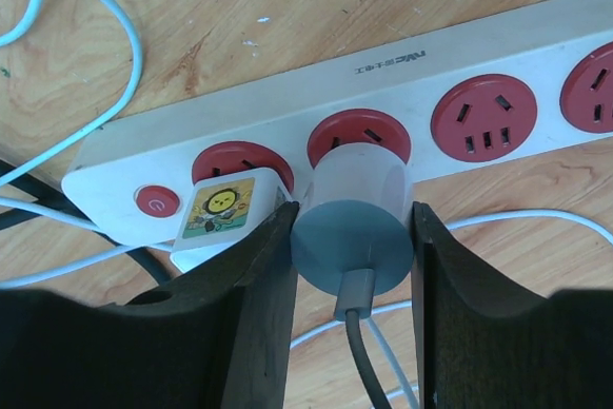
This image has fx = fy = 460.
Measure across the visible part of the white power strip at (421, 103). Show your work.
True size ≈ 4.9 cm
Opposite edges: (405, 40), (441, 175)
Size in pixels = √((441 − 405)² + (175 − 40)²) = 140 px
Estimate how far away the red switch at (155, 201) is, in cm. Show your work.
True size ≈ 1.6 cm
Opposite edges: (136, 201), (179, 201)
Size in pixels = 179 − 136 = 43 px
Depth = focal length × true size ÷ size in pixels = 460 × 1.6 ÷ 43 = 17.1 cm
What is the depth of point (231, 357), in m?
0.07
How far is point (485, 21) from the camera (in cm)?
15.3
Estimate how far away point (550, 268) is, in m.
0.25
